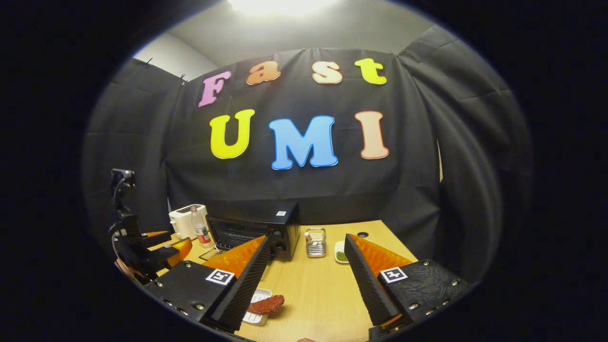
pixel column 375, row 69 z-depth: 67 cm.
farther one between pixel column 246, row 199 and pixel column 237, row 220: Pixel column 246, row 199.
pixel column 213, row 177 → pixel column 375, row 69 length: 128 cm.
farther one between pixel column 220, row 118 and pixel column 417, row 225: Pixel column 220, row 118.
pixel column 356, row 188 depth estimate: 73 cm.
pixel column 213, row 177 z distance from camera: 80 cm.
